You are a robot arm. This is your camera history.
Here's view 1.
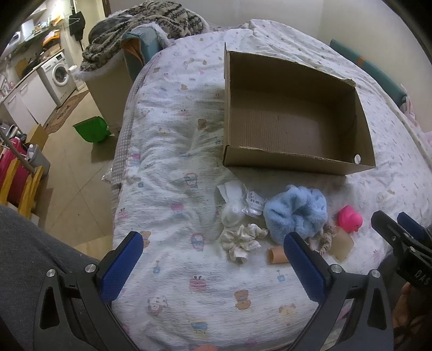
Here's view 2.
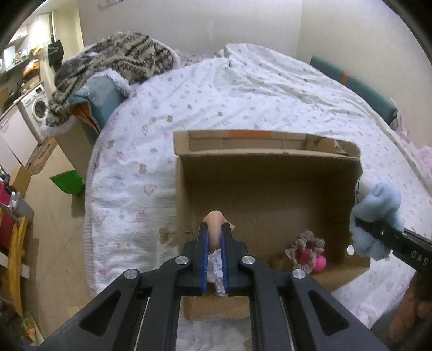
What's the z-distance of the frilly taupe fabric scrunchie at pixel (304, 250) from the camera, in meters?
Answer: I'd estimate 0.232 meters.
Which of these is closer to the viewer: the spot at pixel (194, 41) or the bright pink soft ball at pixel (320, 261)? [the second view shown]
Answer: Should be the bright pink soft ball at pixel (320, 261).
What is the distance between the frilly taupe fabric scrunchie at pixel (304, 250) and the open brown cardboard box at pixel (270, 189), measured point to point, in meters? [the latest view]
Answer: I get 0.122 meters.
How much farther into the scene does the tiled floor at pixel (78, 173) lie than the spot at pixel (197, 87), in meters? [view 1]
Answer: Around 0.476 meters deeper.
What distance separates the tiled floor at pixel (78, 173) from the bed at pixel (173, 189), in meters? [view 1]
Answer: Estimated: 1.072 meters.
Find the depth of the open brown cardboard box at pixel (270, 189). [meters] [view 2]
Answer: Maybe 0.276 meters.
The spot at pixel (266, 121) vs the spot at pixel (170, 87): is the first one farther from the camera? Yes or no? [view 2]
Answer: No.
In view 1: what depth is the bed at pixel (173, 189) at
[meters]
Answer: It's roughly 0.254 meters from the lens.
